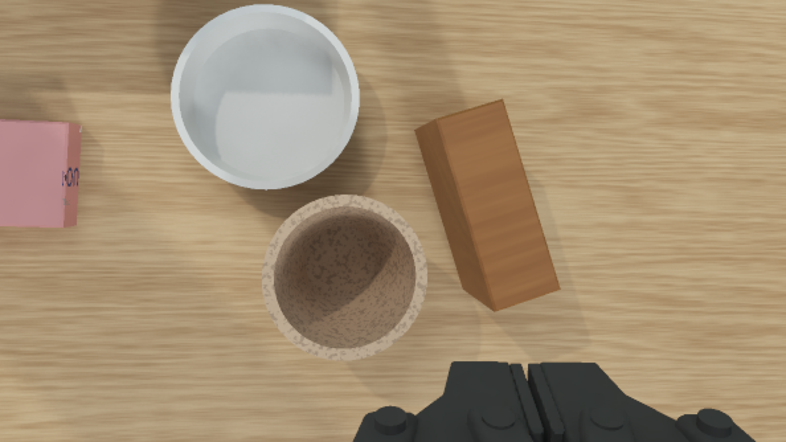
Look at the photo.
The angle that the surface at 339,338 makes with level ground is 84 degrees.
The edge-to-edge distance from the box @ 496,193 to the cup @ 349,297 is 1.6 cm.
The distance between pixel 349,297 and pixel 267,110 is 7.6 cm.
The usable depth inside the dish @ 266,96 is 1.7 cm.
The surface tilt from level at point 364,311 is 75 degrees.
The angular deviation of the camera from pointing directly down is 8 degrees.
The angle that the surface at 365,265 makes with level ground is 1 degree.
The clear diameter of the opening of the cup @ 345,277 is 4.4 cm.
